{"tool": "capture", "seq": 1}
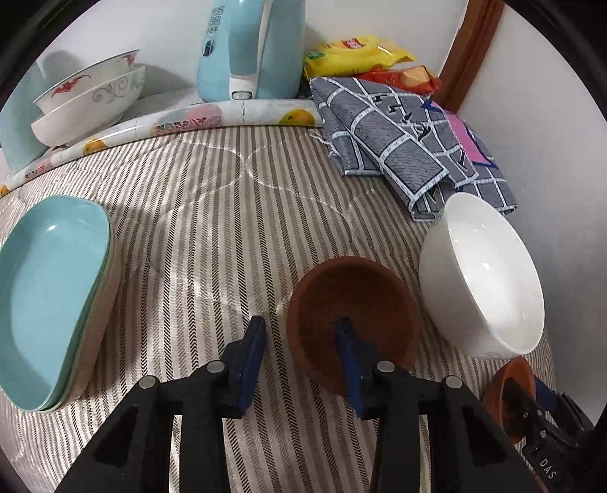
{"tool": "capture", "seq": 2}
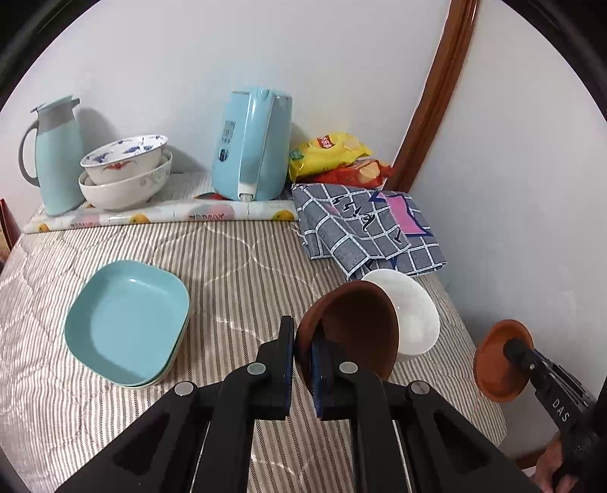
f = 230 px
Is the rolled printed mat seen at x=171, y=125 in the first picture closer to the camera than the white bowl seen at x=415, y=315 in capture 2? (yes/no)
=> Yes.
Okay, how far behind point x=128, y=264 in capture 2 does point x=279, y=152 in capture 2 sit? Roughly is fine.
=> Roughly 14 centimeters.
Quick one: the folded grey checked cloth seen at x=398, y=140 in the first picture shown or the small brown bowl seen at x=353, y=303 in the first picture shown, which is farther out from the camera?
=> The folded grey checked cloth.
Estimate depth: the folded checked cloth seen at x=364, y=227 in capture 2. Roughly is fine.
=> Roughly 38 centimeters.
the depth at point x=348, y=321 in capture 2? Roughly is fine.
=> Roughly 13 centimeters.
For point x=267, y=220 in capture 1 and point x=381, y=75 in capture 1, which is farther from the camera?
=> Point x=381, y=75 in capture 1.
